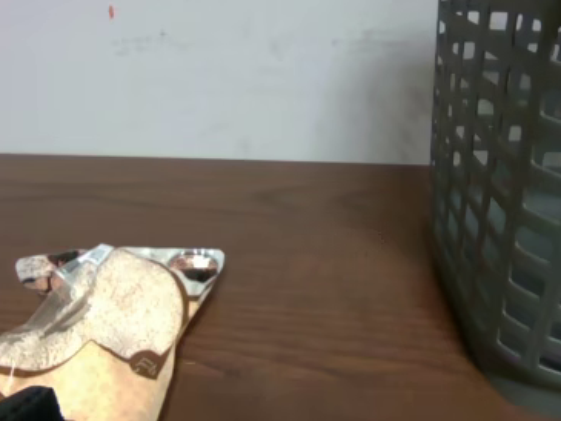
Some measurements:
<question>Is the claim 'the cream snack pouch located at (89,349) is not on the left side of the photo' correct?</question>
<answer>no</answer>
<question>Would lifting the cream snack pouch straight up in the picture leave it on the right side of the image?</question>
<answer>no</answer>
